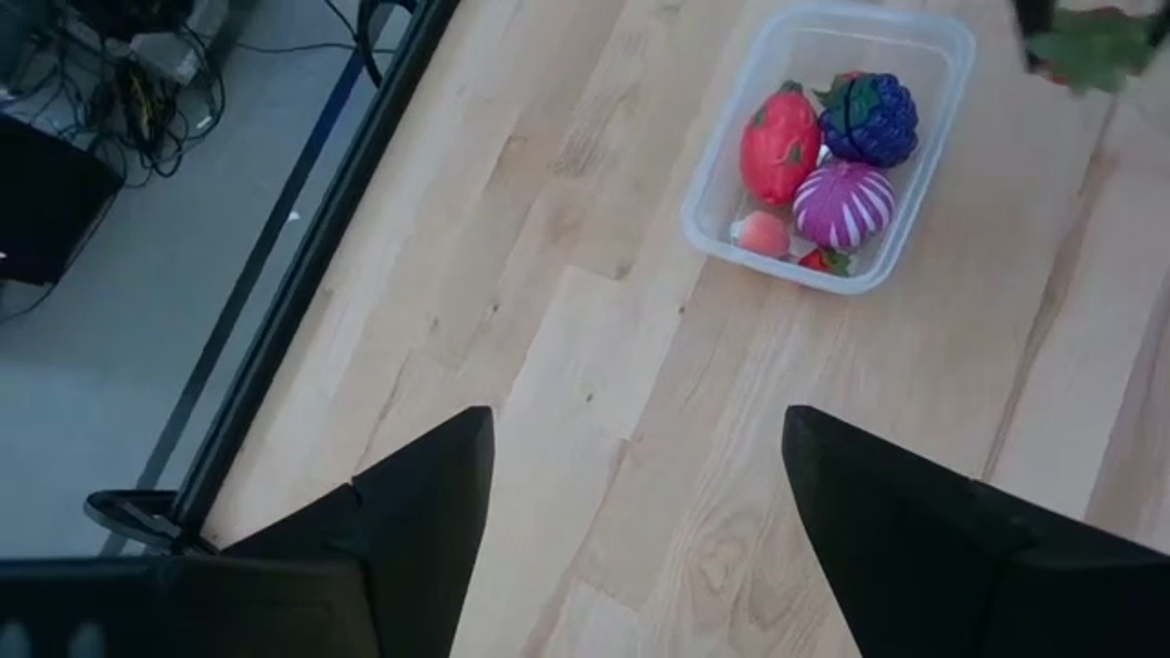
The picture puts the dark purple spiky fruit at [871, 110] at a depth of 32.5 cm.
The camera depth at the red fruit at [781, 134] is 34.7 cm.
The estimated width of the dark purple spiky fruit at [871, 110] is 5.4 cm.
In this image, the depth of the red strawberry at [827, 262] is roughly 34.3 cm.
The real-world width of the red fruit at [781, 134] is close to 4.7 cm.
